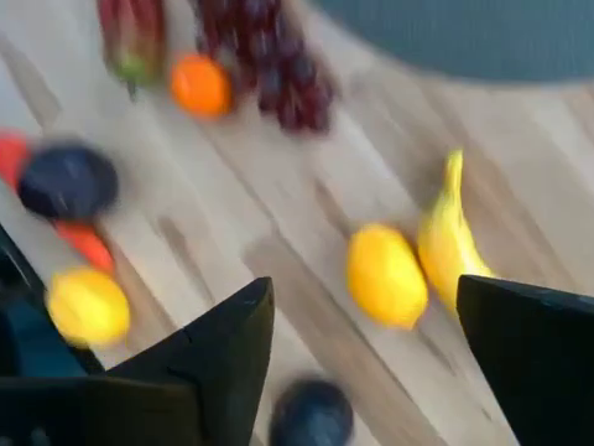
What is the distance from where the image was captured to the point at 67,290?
0.33m

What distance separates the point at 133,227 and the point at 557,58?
12.97 inches

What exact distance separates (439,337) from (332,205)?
0.12 m

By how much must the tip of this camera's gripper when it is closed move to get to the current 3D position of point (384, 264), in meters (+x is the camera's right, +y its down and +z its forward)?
(0.033, 0.006, 0.128)

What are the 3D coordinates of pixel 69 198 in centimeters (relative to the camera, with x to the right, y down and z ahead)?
(-16.8, -1.8, 31.2)

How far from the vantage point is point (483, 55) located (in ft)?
0.78

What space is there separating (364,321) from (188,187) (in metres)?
0.17

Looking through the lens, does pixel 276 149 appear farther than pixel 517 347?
Yes

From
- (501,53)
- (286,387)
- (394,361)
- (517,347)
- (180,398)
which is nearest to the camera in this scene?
(180,398)

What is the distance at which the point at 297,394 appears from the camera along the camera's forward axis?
290 mm

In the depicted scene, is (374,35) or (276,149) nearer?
(374,35)

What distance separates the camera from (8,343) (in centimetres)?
41.3

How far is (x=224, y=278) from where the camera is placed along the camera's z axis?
12.73 inches

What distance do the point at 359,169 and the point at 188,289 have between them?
0.17m

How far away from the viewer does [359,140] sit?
272 millimetres

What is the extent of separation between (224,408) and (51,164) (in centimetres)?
30.2

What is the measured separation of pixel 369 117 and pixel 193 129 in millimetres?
135

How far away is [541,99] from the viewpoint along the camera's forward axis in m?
0.23

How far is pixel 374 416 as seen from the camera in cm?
30.0

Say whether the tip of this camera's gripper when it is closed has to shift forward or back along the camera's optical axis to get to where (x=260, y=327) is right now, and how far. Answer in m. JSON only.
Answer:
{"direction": "back", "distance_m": 0.019}

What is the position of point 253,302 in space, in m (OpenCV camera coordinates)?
(-0.009, 0.017, 0.086)

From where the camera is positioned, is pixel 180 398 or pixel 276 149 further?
pixel 276 149

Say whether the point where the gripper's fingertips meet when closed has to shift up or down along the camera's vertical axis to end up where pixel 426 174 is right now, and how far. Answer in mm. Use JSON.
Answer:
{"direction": "up", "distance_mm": 51}

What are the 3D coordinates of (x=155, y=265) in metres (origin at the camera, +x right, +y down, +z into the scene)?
(-0.117, 0.035, 0.343)

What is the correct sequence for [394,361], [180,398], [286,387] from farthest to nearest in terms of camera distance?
[286,387] → [394,361] → [180,398]

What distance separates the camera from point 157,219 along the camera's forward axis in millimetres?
335

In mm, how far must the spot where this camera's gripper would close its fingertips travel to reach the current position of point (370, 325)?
193
